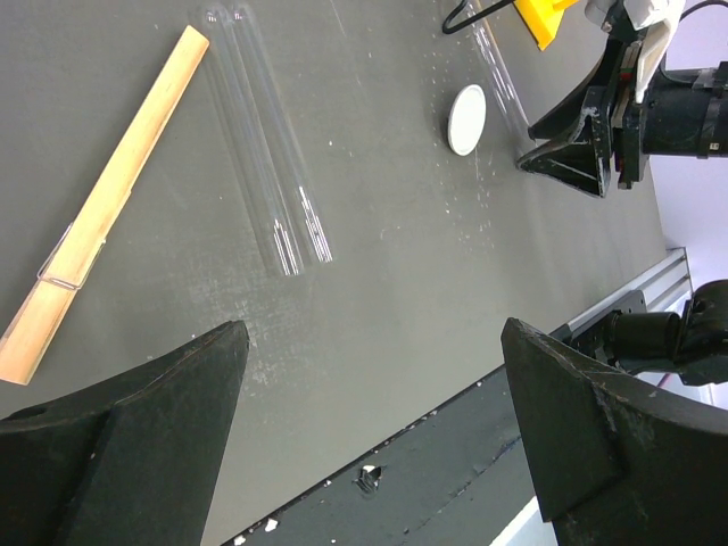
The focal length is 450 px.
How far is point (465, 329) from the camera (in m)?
0.34
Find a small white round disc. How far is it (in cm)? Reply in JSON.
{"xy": [466, 124], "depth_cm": 34.5}
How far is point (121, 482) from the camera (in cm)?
7.7
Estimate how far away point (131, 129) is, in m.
0.19
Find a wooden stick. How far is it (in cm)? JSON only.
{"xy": [29, 334], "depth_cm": 16.2}
